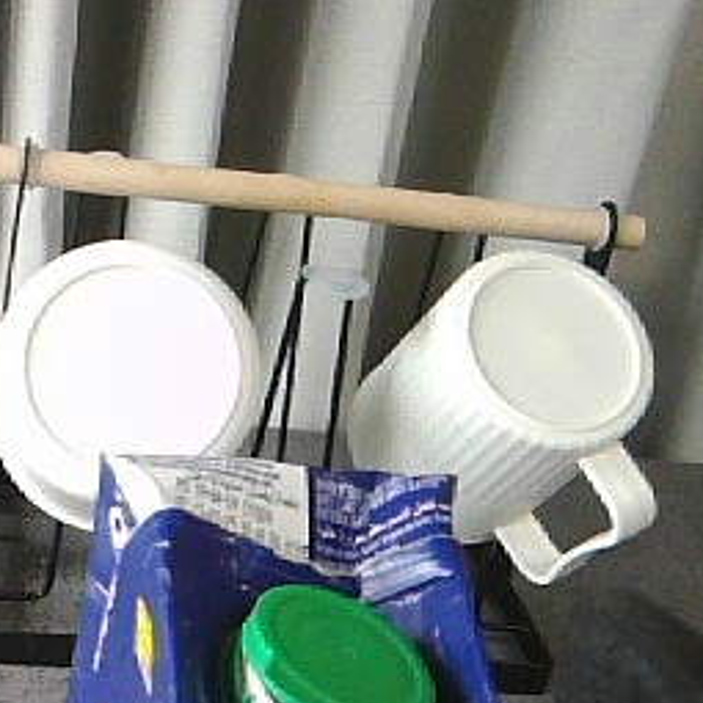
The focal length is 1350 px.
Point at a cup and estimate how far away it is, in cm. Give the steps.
Location: (514, 390)
Edges: (418, 325), (651, 496)
Size in the image = sqrt((651 - 418)^2 + (496 - 325)^2) = 289 px
Physical size ≈ 9.6 cm
Distance from the camera = focal length * physical size / size in the image = 1350 * 9.6 / 289 = 44.8 cm
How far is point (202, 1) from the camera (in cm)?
61.5
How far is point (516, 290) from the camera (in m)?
0.466
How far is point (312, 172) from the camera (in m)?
0.664
